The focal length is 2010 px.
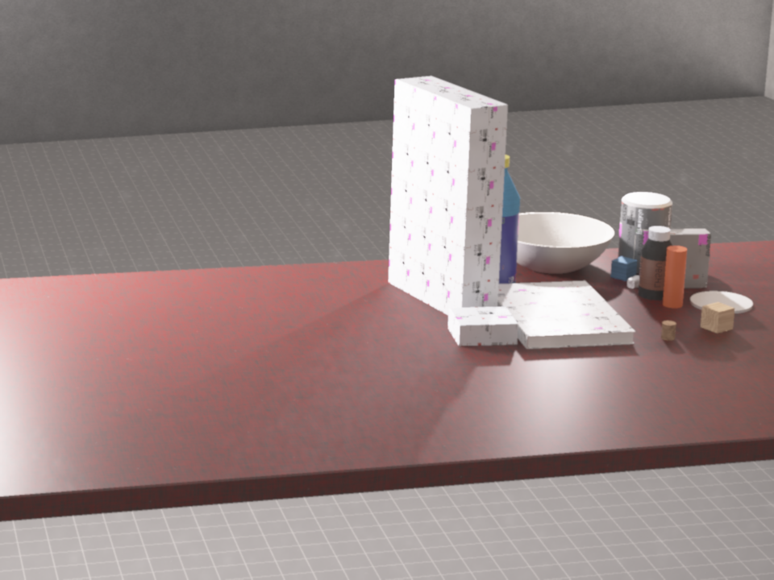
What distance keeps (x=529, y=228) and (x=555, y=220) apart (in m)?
0.04

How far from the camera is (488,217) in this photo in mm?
2708

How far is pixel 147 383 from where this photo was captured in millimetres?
2478

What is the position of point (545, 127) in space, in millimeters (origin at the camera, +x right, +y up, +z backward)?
(519, 532, -6567)

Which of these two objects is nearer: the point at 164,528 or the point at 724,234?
the point at 164,528

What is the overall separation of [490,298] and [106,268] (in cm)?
239.9

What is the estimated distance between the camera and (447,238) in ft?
8.98

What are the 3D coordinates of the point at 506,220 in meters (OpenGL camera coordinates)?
(0.168, 0.098, -2.820)

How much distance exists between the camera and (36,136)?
6.17 m

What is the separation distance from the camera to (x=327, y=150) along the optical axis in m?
6.19

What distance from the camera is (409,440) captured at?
91.83 inches

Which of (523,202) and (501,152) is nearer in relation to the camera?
(501,152)

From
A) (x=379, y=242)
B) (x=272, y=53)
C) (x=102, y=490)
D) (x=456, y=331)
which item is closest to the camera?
(x=102, y=490)

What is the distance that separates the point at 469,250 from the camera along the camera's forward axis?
2.71 m

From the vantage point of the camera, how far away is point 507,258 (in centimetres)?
284.0

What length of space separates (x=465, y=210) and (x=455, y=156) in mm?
74

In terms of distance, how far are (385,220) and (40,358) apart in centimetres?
297.6
